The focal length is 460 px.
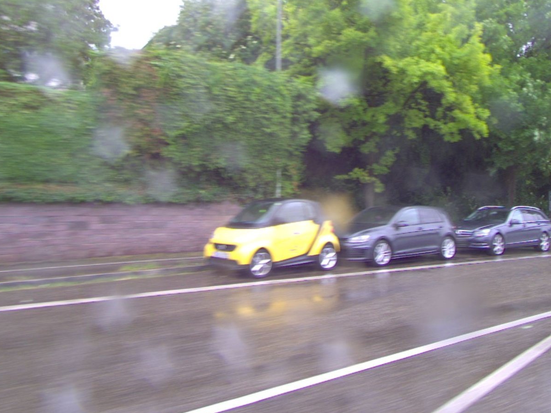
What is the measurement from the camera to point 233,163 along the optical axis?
12.8 metres

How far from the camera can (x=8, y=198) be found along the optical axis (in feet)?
31.3

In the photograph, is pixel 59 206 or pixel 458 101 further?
pixel 458 101

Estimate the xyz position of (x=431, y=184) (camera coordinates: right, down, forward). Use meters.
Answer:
(7.88, -1.10, 23.27)

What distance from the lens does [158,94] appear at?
10892mm

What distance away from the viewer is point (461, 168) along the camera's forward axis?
2347 centimetres

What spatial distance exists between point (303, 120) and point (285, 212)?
14.9 feet

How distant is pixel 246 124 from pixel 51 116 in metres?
4.96

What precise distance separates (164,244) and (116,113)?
137 inches

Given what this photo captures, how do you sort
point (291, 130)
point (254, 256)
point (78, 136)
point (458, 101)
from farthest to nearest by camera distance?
point (458, 101) → point (291, 130) → point (78, 136) → point (254, 256)

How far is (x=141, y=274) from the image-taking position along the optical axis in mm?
8684

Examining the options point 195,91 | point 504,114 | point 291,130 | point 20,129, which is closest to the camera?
point 20,129

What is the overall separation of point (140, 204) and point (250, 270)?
4094mm

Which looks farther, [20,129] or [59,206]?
[59,206]

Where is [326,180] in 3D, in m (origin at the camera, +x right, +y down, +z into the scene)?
(2.52, -1.22, 22.51)

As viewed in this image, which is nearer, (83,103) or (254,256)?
(254,256)

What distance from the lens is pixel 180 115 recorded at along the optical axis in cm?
1129

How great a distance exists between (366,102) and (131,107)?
10.9 metres

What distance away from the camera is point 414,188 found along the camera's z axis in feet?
75.9

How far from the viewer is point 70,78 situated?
12.0 metres

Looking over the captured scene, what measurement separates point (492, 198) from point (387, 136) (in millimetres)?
7107

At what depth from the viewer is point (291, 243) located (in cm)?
937

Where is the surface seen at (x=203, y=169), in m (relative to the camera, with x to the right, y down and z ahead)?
(-1.96, -0.98, 12.30)
